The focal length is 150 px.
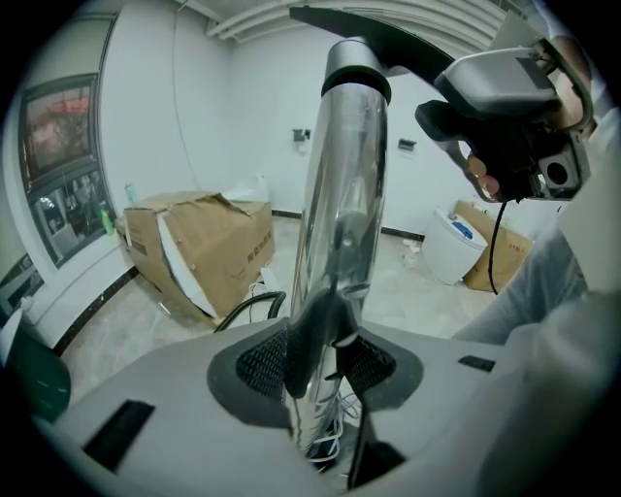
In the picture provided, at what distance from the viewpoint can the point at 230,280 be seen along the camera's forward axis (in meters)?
0.707

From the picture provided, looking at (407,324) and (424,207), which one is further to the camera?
(424,207)

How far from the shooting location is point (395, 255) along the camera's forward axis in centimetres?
132.1

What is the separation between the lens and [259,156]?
61.76 inches

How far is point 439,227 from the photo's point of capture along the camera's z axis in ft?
3.608

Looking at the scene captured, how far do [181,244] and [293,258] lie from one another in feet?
2.879

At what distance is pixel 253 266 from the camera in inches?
36.56

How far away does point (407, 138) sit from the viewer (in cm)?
113.1

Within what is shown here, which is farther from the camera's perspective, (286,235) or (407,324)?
(286,235)

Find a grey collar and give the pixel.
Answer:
[351,54]

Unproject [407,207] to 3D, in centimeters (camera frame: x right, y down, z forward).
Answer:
(109.1, -44.3, 149.8)

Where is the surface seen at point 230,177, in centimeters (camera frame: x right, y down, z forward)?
(-110.4, -91.7, 170.7)

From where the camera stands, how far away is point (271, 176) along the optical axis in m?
1.682

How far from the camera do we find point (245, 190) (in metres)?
1.471

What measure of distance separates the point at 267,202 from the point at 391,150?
133.5 centimetres

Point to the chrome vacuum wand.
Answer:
(344,224)

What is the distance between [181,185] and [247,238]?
3.892 feet

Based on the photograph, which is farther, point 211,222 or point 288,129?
point 288,129

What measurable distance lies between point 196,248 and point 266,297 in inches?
20.22
